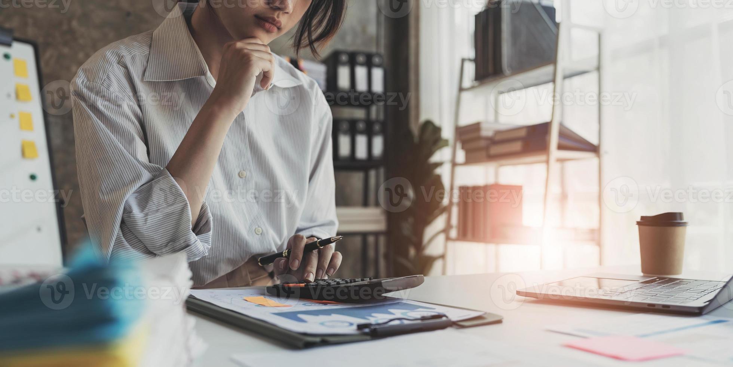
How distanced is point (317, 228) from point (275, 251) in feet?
0.61

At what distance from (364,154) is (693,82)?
6.02ft

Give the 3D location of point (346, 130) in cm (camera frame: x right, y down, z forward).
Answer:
(-12, -33, 310)

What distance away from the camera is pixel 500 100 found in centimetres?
280

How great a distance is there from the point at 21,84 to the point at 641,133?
2674 mm

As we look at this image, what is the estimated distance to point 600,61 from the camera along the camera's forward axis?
203cm

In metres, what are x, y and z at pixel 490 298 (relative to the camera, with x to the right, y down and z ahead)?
(0.19, 0.18, 0.78)

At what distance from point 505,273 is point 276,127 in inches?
25.7

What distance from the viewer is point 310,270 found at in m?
0.95

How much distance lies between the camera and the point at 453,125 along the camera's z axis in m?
3.19

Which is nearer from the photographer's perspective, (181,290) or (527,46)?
(181,290)

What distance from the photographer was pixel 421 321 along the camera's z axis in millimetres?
525

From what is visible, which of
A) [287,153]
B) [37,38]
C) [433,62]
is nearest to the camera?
[287,153]

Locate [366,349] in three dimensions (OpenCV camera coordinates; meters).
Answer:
(0.00, 0.15, 0.45)

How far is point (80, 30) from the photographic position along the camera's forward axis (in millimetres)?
2916

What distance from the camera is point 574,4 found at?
228cm

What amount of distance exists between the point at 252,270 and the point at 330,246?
201 mm

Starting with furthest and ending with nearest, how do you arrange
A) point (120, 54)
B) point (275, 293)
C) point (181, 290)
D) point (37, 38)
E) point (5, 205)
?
point (37, 38) > point (5, 205) > point (120, 54) > point (275, 293) > point (181, 290)

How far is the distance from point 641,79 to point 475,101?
114cm

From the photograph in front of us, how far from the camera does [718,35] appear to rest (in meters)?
1.65

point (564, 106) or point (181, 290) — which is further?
point (564, 106)

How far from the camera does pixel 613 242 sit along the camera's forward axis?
2.05m
